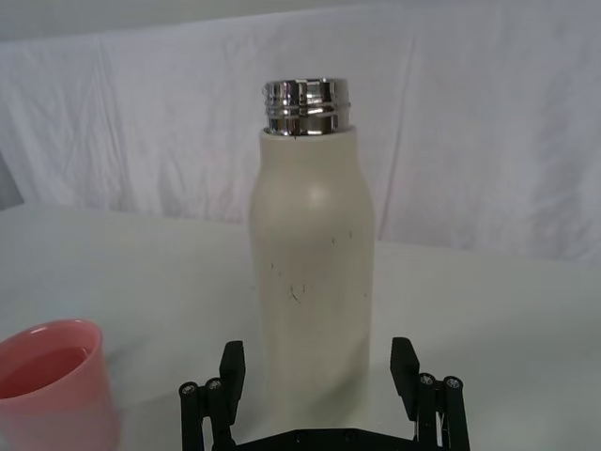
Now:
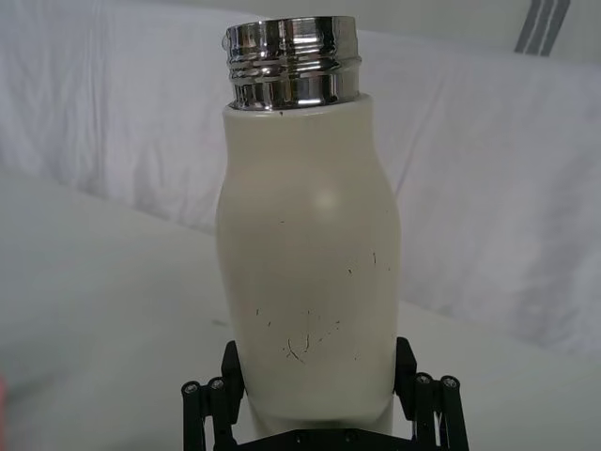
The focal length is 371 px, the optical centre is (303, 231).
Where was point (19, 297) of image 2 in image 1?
[86, 297]
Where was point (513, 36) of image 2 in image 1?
out of view
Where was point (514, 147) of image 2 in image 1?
[495, 83]
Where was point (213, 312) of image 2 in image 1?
[252, 282]
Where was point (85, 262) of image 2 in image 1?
[133, 263]
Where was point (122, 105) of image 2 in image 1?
[135, 126]
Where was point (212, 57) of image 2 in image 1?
[207, 64]
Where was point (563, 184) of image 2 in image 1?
[549, 106]
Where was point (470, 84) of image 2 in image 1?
[443, 33]
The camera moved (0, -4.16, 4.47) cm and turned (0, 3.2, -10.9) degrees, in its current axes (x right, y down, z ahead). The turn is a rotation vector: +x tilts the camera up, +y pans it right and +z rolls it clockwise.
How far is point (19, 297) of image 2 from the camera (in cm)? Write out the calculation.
In image 1: (86, 297)
Lens distortion: small
With the camera's turn undone = (86, 297) rotated by (0, -3.2, 10.9) degrees = (48, 254)
Parallax in y = 254 - 297 = -43 px
Pixels from centre = 254 - 231 = 23 px
Depth = (focal length * move down - pixels from centre * move ahead) / parallax = (371 * (-4.16) - 23 * 4.47) / (-43) = (-1543.36 - 102.81) / (-43) = -1646.17 / (-43) = 38.3 cm
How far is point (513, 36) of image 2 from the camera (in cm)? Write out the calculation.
In image 1: out of view, so can't triangulate
Depth ~ 56.7 cm
